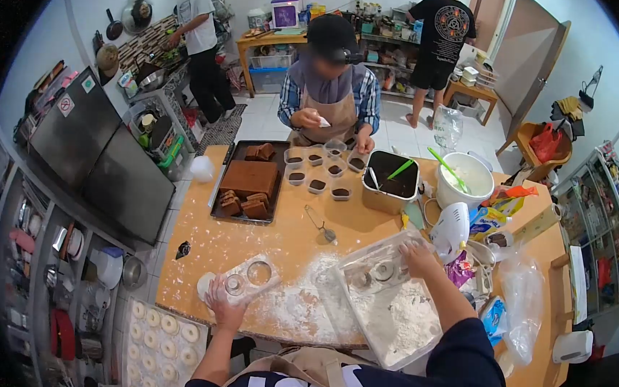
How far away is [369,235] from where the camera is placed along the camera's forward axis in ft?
2.283

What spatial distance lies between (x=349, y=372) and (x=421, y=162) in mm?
869

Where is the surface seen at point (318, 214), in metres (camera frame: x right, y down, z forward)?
(0.031, 0.072, 0.749)

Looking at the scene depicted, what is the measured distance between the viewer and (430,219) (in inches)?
27.53

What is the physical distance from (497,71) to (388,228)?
102.66 inches

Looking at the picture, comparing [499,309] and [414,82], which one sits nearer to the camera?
[499,309]

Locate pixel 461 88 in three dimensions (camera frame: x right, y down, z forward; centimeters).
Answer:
(158.3, -116.1, 178.1)

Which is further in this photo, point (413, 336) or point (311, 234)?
point (311, 234)

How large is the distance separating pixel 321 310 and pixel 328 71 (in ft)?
2.446

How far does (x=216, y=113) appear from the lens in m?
2.031

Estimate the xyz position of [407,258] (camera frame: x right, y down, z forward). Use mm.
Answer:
(269, 175, 552)

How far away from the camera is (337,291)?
0.611 metres

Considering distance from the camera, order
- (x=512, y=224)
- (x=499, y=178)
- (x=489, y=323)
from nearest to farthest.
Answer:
(x=489, y=323) < (x=512, y=224) < (x=499, y=178)

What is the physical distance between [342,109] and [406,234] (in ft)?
1.783

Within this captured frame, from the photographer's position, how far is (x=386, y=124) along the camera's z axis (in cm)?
199.9

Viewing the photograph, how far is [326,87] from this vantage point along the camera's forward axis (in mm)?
792

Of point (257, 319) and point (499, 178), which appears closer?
point (257, 319)

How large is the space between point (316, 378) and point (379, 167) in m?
0.703

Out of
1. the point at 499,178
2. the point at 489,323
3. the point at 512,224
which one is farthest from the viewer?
the point at 499,178

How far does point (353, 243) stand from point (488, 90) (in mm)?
2564

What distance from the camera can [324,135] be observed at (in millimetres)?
1022

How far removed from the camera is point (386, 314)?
1.786 ft

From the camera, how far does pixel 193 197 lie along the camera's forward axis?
80.9 centimetres
